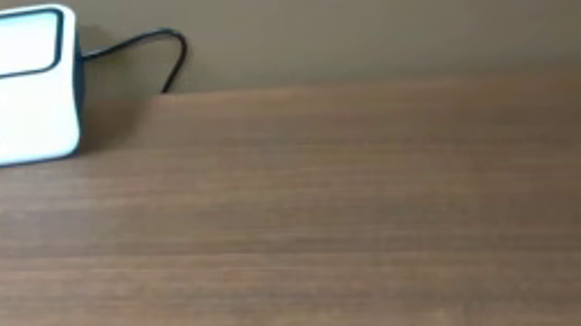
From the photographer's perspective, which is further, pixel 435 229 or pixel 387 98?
pixel 387 98

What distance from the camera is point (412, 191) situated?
47.8 centimetres

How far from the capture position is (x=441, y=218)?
0.451 m

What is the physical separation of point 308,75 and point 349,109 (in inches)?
3.24

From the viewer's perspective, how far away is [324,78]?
0.653 meters

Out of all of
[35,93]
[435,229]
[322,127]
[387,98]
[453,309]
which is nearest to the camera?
[453,309]

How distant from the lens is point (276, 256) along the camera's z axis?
0.428 meters

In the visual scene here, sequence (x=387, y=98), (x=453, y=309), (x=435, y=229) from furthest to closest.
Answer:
(x=387, y=98) > (x=435, y=229) > (x=453, y=309)

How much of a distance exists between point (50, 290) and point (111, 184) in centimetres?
11.4

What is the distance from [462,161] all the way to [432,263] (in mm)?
111

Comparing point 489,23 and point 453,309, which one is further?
point 489,23

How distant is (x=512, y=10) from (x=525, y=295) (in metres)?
0.313

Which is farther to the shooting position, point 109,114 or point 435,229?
point 109,114

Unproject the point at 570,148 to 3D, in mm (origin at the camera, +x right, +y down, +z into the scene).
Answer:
(186, -11, 512)

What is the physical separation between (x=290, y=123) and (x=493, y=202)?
6.82 inches

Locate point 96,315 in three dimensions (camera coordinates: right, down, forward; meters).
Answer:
(-0.105, 0.082, 0.394)

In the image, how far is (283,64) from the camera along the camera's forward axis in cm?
64.6

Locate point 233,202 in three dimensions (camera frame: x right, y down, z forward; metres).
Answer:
(-0.038, 0.025, 0.481)

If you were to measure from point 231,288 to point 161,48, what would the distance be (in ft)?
0.980

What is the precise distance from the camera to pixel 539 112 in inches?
21.94

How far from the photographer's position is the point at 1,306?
0.404 metres

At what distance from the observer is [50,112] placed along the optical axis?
531 millimetres

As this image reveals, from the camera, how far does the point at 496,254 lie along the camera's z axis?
41.8cm
